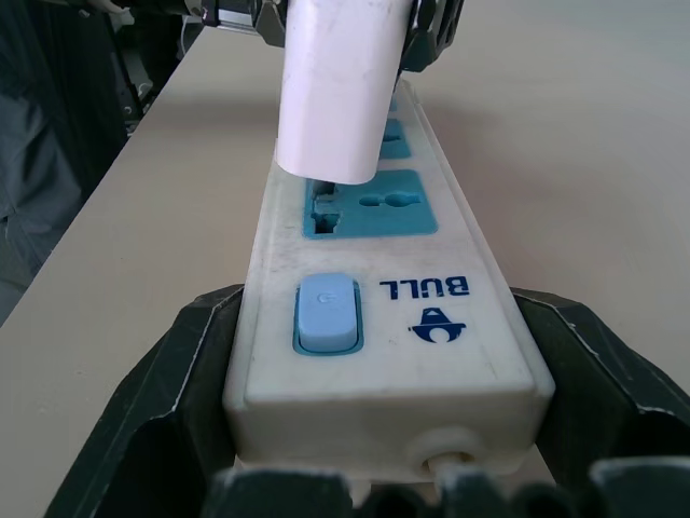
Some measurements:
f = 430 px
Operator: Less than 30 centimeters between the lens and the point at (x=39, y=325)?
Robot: Yep
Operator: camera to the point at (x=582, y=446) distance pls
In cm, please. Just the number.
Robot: 6.4
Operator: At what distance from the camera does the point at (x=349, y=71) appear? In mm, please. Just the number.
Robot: 72
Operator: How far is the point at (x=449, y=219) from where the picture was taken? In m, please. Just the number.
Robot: 0.098
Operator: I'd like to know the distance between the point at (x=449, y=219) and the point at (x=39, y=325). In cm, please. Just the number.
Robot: 12.5
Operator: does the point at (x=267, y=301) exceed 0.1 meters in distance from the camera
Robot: Nope
